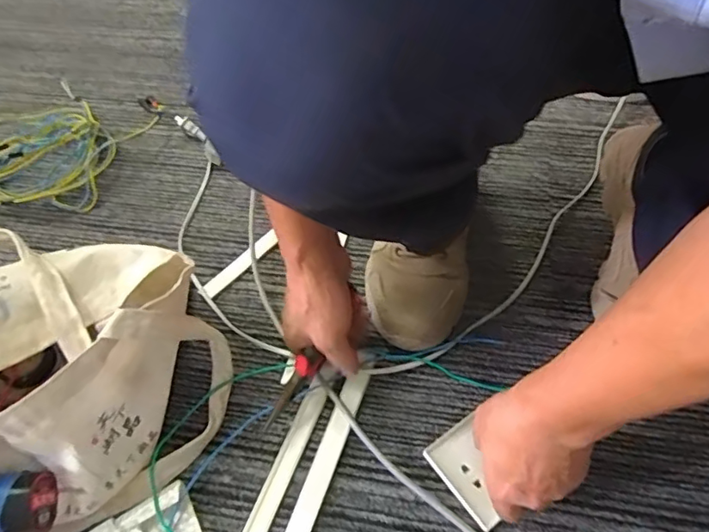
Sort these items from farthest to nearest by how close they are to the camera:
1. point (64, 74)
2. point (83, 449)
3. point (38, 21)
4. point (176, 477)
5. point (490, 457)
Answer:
point (38, 21) > point (64, 74) > point (176, 477) > point (83, 449) > point (490, 457)

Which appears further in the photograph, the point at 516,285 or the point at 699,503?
the point at 516,285

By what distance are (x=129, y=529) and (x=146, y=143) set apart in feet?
1.762

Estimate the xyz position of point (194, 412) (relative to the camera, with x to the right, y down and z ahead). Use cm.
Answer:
(-15.8, 14.7, 54.5)

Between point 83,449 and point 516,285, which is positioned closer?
point 83,449

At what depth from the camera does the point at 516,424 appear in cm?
37.1

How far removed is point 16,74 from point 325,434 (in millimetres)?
858

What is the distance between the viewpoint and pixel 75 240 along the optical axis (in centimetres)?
71.1

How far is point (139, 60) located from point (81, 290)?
1.973 feet

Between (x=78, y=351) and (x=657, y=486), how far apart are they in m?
0.529

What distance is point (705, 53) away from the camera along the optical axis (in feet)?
0.821

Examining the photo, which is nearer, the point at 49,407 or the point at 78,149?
the point at 49,407

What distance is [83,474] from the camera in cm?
46.6

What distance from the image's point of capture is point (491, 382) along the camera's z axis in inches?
21.58

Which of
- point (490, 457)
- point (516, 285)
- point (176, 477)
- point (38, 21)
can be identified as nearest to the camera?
point (490, 457)

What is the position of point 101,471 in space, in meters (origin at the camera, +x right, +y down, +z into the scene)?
(-0.218, 0.179, 0.479)

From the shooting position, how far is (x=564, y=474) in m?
0.385

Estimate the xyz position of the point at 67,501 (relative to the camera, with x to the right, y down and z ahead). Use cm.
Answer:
(-25.3, 20.9, 49.1)

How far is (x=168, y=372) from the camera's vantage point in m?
0.527

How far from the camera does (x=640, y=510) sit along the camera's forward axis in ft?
1.534

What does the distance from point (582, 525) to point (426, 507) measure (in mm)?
137

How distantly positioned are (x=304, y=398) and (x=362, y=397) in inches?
2.31

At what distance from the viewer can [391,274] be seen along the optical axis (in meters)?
0.575
